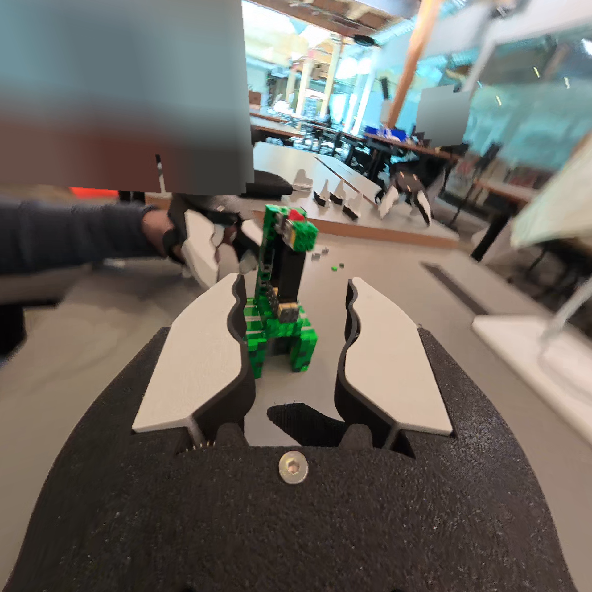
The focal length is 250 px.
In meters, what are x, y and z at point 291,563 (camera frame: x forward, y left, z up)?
(0.038, 0.001, -0.041)

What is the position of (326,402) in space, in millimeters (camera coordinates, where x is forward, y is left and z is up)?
(232, -28, -100)

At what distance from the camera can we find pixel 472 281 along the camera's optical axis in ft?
1.701

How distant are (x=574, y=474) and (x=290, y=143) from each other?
3.002 metres

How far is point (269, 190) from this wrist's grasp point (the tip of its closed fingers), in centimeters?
49.8

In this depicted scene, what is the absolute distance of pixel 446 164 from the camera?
2865mm

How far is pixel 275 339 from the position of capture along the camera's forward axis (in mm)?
246

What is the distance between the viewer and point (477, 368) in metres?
0.309

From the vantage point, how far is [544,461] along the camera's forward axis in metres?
0.226

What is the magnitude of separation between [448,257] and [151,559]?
2.304 feet

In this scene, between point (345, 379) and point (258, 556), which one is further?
point (345, 379)

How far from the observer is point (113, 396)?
0.217 ft

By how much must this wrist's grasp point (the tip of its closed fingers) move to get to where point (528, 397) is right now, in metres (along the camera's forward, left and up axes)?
(0.142, -0.267, -0.126)

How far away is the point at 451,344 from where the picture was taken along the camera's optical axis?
33.7 cm

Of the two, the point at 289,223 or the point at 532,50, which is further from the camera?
the point at 532,50

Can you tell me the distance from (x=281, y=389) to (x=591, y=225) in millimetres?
351

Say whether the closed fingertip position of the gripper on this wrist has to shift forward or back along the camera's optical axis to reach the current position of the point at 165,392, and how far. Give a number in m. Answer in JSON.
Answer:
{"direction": "back", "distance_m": 0.076}

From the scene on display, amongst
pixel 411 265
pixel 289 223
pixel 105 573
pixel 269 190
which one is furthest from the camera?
pixel 269 190

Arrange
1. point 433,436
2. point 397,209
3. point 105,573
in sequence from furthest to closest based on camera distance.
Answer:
point 397,209 > point 433,436 > point 105,573

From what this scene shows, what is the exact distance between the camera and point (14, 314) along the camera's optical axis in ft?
1.181

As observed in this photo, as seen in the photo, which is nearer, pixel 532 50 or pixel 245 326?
pixel 245 326

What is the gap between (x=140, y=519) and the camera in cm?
4.3

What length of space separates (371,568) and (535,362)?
430 millimetres

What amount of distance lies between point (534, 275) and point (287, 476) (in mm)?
3517

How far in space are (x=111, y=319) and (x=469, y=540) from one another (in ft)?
1.034

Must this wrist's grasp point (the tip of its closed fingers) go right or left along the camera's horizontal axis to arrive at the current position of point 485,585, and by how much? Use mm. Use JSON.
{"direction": "right", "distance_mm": 28}

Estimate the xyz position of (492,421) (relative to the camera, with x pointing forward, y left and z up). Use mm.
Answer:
(62, -49, -31)
